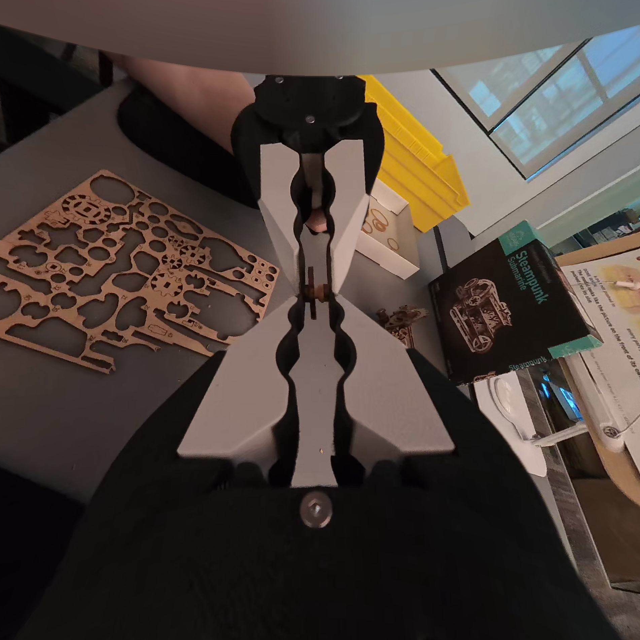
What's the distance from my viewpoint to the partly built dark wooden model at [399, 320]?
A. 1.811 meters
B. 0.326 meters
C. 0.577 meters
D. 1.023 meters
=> B.
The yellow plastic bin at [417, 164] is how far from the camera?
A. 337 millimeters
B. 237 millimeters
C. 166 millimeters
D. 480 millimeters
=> D.
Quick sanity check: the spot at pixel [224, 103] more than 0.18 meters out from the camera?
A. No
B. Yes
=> B.
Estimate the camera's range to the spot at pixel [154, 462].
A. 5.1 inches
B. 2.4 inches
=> B.
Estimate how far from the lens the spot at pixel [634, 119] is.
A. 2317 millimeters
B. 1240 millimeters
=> A.
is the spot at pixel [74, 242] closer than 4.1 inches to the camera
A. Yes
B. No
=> B.
